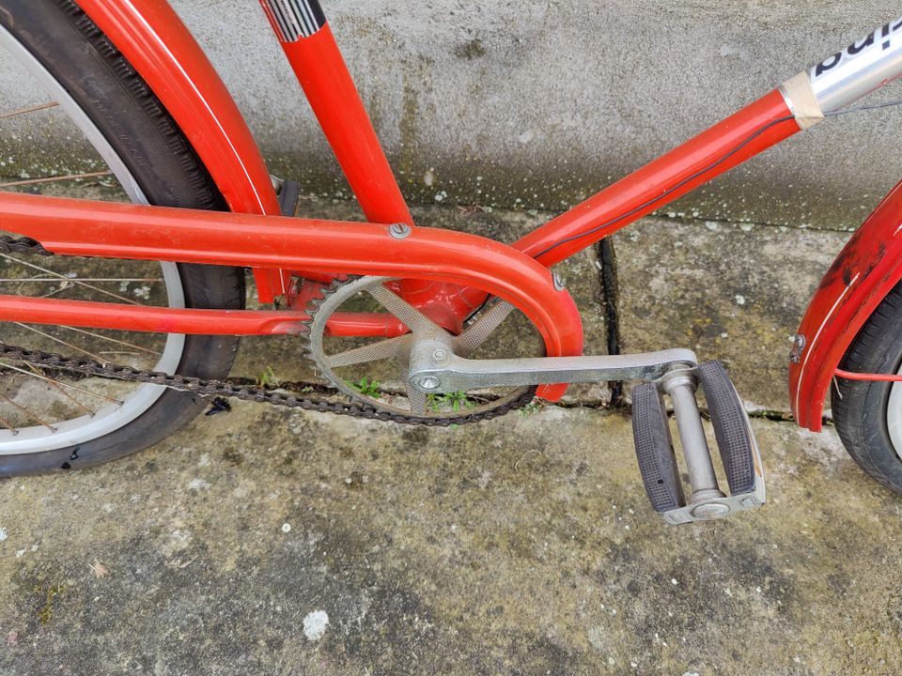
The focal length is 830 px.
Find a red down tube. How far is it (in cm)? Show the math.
Position in the image: (664, 179)
Edge pixels: (526, 253), (788, 109)
Size in the image = √((788 - 526)² + (253 - 109)²) = 299 px
Real size ≈ 18.5 cm
Distance from the camera = focal length × real size / size in the image = 830 × 18.5 / 299 = 51.4 cm
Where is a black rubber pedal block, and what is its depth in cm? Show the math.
Position in the image: (656, 449)
Edge pixels: (642, 384), (668, 511)
Size in the image = √((668 - 642)² + (511 - 384)²) = 130 px
Real size ≈ 8.3 cm
Distance from the camera = focal length × real size / size in the image = 830 × 8.3 / 130 = 53.0 cm
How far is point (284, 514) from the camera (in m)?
0.63
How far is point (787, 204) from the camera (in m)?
0.81
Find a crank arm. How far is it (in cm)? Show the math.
Position in the image: (532, 369)
Edge pixels: (411, 372), (695, 363)
Size in the image = √((695 - 411)² + (372 - 363)²) = 284 px
Real size ≈ 19.0 cm
Distance from the camera = focal length × real size / size in the image = 830 × 19.0 / 284 = 55.5 cm
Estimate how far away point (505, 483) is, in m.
0.65
